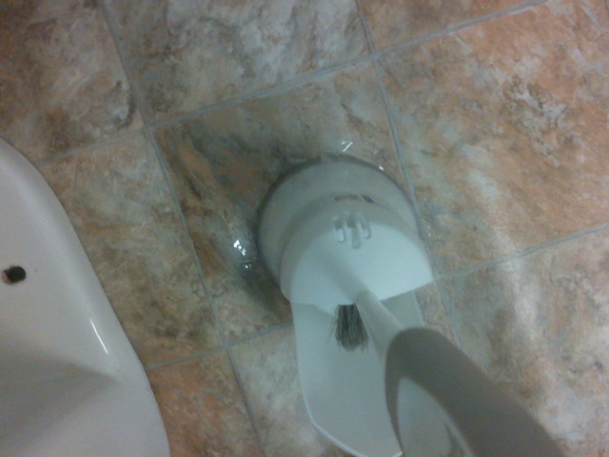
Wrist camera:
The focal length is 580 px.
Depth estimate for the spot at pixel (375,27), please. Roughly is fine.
0.44 m
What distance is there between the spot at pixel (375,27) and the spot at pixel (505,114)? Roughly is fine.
0.12 m
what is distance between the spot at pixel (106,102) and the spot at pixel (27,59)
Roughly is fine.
0.06 m
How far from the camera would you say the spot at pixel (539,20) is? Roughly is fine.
0.45 m
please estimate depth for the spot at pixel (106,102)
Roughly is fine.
0.44 m
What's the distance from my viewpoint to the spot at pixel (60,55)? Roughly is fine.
0.44 m
